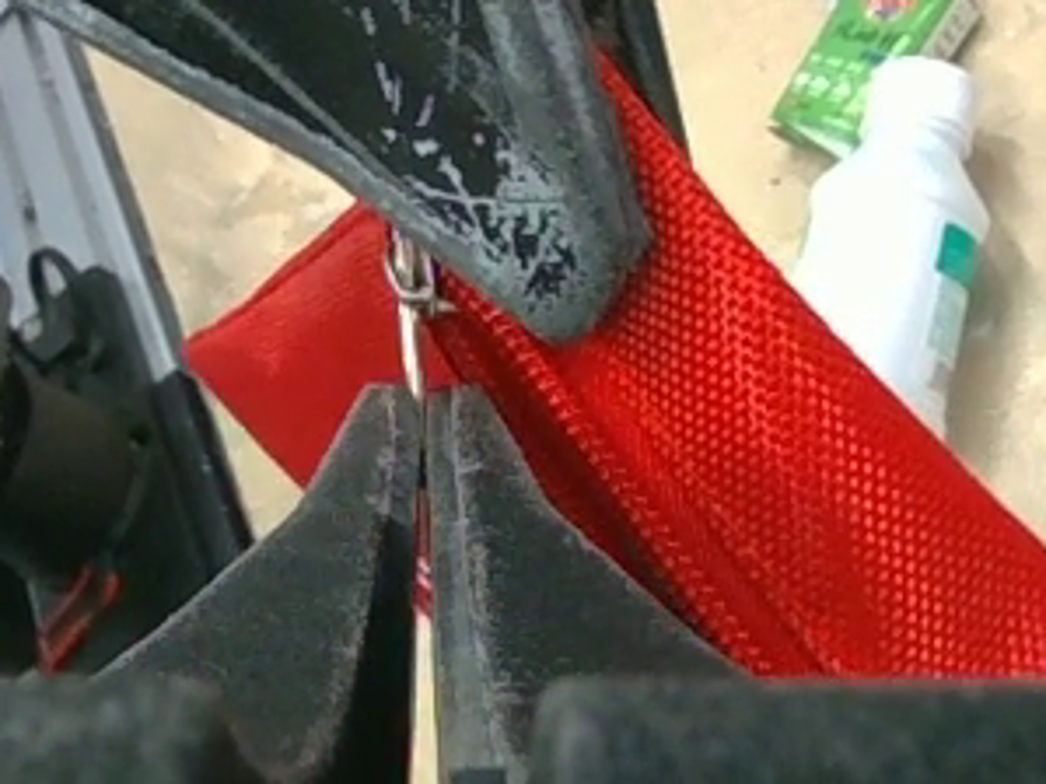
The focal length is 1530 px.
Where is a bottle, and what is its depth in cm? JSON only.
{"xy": [900, 215], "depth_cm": 38.0}
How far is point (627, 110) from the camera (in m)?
0.127
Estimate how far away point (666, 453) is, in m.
0.135
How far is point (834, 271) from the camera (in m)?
0.383
